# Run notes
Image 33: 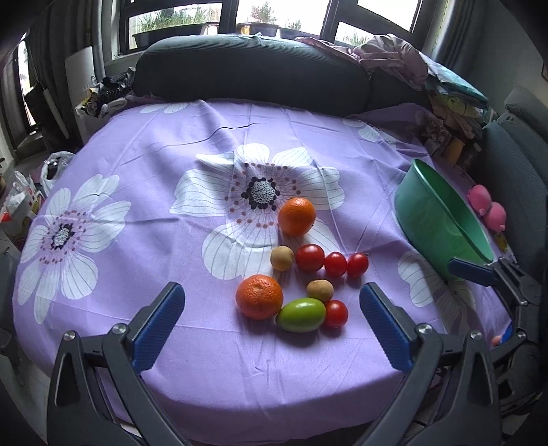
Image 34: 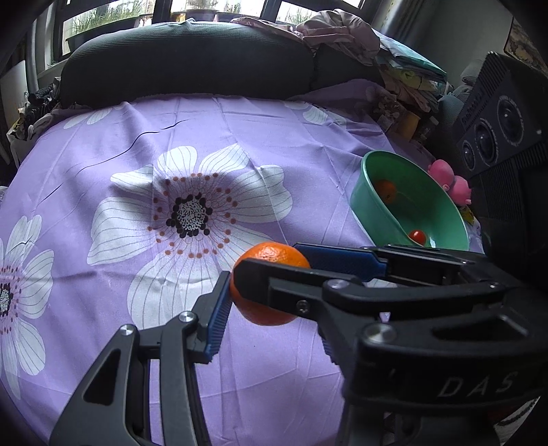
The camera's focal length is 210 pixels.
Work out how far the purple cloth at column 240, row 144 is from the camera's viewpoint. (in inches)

About 11.7in.

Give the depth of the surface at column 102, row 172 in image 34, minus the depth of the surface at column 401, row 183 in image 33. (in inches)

-2.4in.

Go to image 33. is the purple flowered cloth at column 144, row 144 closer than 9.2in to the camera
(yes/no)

No.

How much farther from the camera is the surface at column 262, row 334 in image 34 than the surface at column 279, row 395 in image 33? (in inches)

1.7in.

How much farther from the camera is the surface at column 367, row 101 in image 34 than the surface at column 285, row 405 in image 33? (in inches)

17.1in.

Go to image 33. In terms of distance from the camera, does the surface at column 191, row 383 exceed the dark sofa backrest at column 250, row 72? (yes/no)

No.

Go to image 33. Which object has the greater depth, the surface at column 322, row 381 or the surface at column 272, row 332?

The surface at column 272, row 332.

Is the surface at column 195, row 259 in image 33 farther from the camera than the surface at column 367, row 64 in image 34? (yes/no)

No.

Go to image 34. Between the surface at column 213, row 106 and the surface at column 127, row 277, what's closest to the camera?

The surface at column 127, row 277.

